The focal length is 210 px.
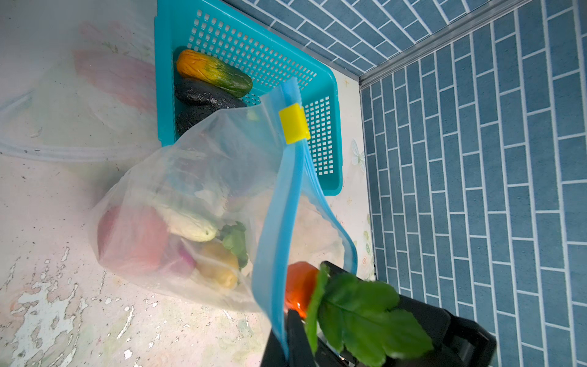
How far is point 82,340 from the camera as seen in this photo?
0.269 m

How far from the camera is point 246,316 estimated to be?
416 mm

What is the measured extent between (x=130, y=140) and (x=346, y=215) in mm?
567

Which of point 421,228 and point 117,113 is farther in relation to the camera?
point 421,228

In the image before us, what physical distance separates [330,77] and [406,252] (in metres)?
0.609

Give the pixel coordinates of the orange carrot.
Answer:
(300, 286)

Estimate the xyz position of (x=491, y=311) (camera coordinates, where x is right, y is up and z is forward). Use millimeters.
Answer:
(570, -283, 565)

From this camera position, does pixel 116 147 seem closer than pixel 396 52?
Yes

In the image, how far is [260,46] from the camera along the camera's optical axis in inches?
14.09

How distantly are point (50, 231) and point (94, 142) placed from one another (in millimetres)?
119

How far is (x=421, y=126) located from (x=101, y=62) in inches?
31.13

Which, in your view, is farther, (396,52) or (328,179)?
(396,52)

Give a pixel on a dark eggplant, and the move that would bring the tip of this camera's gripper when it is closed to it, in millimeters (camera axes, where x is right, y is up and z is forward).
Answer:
[206, 95], offset (-132, 216, 252)

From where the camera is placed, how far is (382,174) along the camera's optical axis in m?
0.769

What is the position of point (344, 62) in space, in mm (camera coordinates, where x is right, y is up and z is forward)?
(193, 420, 670)

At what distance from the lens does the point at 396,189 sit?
0.735 metres

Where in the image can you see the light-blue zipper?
(286,222)

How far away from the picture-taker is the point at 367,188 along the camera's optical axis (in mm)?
740

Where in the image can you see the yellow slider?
(293, 124)

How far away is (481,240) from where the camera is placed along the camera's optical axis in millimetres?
571

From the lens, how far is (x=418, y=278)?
70.3 centimetres
